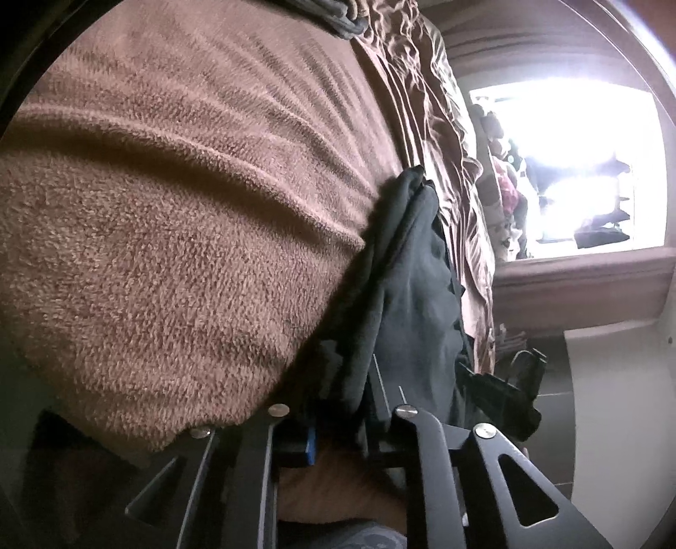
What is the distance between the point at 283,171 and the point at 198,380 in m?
0.09

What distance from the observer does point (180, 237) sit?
63mm

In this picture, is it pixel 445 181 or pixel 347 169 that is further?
pixel 445 181

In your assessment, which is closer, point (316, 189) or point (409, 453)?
point (409, 453)

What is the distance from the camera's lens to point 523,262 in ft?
5.22

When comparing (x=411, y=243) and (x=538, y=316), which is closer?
(x=411, y=243)

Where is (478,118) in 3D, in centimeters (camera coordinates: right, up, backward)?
(84.8, 106.4, -115.4)

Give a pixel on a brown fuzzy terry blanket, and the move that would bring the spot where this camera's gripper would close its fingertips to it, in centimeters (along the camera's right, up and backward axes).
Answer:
(169, 220), offset (-4.7, 5.5, 7.1)

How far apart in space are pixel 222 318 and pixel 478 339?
84.6 cm

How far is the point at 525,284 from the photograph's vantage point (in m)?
1.59

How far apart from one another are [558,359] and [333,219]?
7.783 ft

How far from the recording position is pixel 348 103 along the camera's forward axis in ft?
0.56

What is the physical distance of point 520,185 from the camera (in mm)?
1570

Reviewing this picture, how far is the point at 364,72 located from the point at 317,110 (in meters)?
0.17

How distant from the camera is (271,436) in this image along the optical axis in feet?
0.22

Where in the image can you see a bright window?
[571, 169]

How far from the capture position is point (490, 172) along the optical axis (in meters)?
1.35

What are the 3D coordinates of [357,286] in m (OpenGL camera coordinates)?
(0.010, 0.003, -0.143)

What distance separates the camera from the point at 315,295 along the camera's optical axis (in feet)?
0.38
